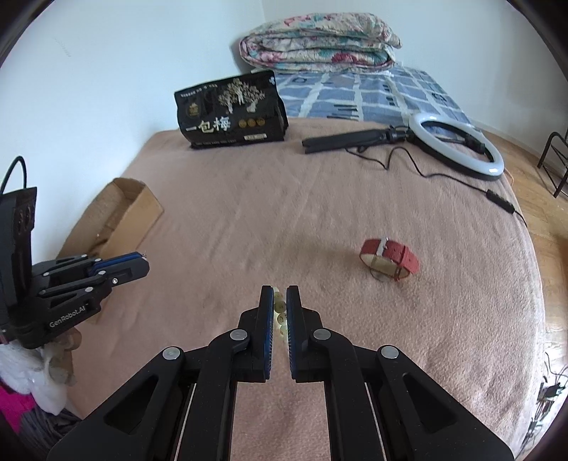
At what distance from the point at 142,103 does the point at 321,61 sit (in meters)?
0.770

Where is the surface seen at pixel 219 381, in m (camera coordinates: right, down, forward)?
(-0.017, 0.041, 0.050)

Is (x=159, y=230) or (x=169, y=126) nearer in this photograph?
(x=159, y=230)

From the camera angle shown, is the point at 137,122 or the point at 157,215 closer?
the point at 157,215

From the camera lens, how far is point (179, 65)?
56.3 cm

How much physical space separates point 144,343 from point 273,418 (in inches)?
7.21

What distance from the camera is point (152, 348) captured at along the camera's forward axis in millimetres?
212

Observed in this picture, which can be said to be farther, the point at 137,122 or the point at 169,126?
the point at 169,126

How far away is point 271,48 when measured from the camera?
2.439 feet

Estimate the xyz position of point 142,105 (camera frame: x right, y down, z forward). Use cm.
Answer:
(-43.5, -41.3, 50.0)

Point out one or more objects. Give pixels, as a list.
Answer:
- cream bead bracelet (280, 307)
- wooden floor (547, 227)
- folded quilt (320, 41)
- red-strap watch (389, 260)

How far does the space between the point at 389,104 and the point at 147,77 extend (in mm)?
772

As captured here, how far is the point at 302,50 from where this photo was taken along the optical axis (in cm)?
73.0

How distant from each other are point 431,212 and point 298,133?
0.990 feet

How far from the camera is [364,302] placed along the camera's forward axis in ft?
0.682

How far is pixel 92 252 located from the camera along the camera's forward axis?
0.330 metres

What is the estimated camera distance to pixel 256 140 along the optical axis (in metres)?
0.422

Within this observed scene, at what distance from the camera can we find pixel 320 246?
0.850 feet
